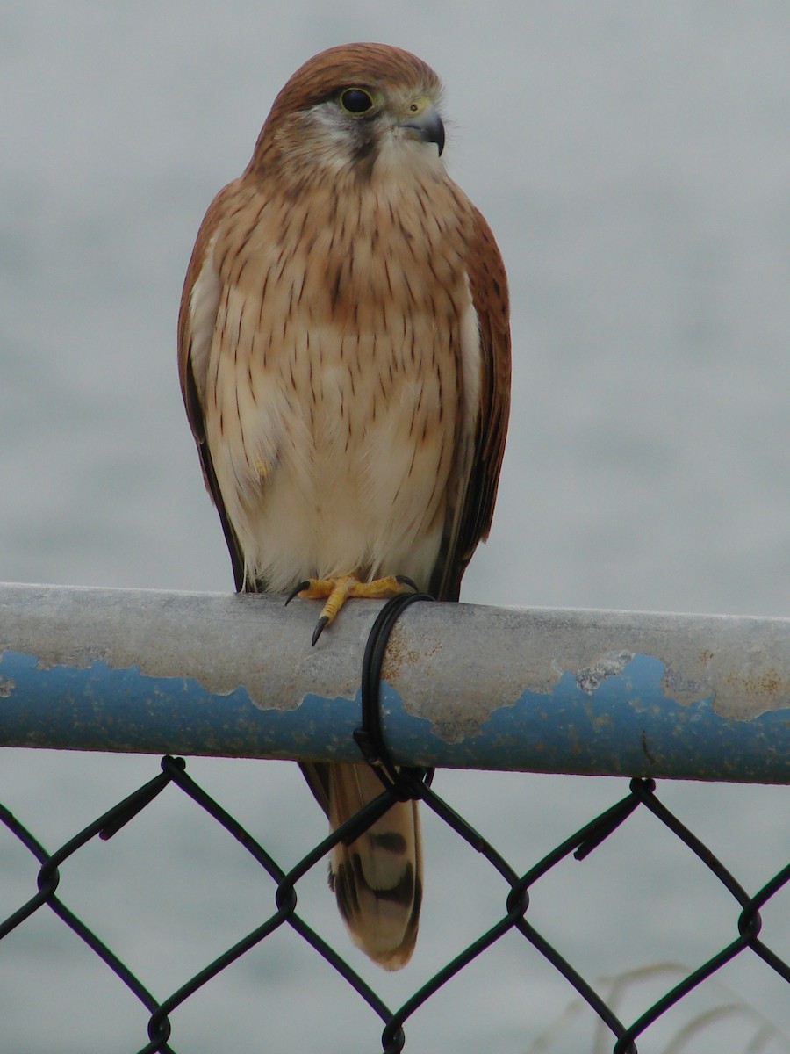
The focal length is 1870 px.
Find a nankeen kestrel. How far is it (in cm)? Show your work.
Location: (348, 386)
Edge pixels: (342, 51), (386, 968)
Size in the image = sqrt((386 - 342)^2 + (968 - 51)^2) = 918 px
Real size ≈ 30.0 cm
Depth = focal length * real size / size in the image = 1870 * 30.0 / 918 = 61.1 cm
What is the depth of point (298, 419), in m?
0.602
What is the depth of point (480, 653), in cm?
37.9
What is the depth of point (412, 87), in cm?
61.3
